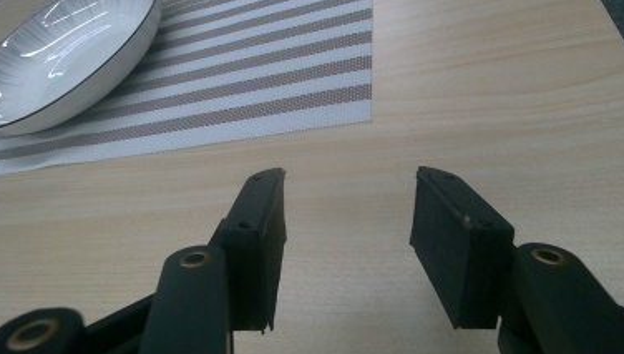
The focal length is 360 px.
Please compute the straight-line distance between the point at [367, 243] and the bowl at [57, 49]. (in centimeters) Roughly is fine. 37 cm
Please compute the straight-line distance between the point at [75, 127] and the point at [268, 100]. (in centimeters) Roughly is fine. 16 cm
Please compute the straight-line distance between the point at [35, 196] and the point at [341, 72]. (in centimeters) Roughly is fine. 22 cm
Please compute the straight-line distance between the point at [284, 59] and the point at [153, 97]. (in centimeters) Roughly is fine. 10 cm
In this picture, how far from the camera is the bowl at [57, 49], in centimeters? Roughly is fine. 35 cm
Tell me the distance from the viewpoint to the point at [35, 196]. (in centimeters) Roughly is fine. 24 cm
